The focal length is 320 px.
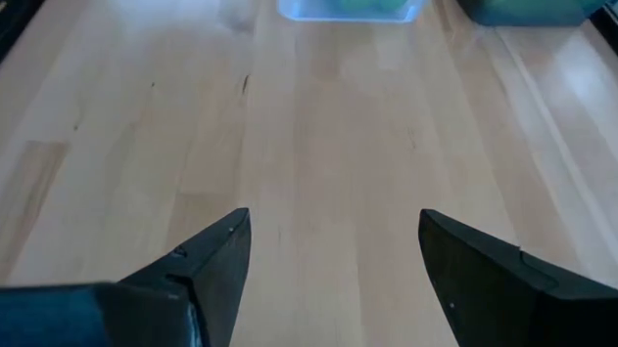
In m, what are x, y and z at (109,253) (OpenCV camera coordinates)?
(-0.139, 0.056, 0.221)

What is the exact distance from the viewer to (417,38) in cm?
39.1

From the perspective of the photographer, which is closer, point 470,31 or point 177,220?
point 177,220

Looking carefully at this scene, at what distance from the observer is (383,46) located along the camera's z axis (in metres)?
0.375

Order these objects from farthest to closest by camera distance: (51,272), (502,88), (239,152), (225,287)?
(502,88), (239,152), (51,272), (225,287)

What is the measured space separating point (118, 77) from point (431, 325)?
0.342m

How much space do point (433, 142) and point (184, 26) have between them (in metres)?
0.292

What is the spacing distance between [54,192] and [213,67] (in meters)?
0.176

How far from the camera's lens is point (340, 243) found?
9.59 inches

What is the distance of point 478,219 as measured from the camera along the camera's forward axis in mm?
269

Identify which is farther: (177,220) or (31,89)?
(31,89)

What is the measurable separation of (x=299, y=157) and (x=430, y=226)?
18.9 centimetres

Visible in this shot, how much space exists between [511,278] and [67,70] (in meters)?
0.379

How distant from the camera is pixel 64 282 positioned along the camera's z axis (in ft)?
0.683

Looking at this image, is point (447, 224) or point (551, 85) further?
point (551, 85)

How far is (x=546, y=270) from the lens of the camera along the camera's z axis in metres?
0.069

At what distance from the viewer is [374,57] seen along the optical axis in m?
0.363

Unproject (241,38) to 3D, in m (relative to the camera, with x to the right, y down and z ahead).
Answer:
(-0.075, -0.149, 0.353)

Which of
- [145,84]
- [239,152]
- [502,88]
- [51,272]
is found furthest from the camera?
[502,88]

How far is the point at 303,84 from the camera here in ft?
1.073

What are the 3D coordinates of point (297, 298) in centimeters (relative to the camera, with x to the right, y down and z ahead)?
(-0.8, 8.6, 22.0)

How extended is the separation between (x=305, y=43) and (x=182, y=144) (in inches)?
7.17

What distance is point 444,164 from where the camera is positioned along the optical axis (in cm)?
29.6
